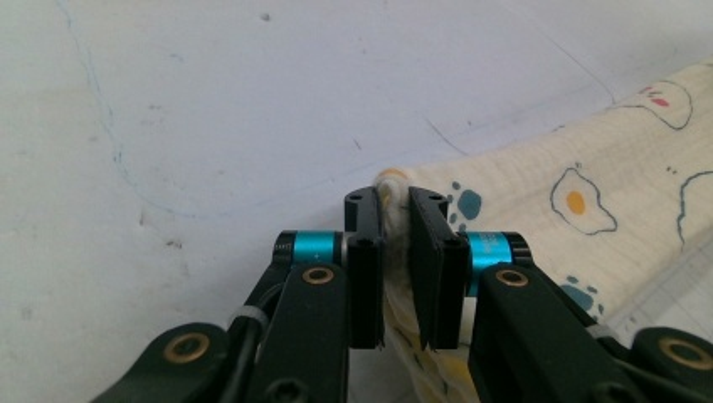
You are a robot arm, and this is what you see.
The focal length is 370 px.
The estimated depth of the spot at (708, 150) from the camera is 7.8 inches.
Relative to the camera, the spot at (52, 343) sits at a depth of 3.9 inches.
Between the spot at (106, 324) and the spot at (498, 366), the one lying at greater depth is the spot at (106, 324).
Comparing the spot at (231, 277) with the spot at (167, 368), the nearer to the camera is the spot at (167, 368).
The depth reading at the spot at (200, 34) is 7.3 inches.
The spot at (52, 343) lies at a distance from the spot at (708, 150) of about 11.8 inches.
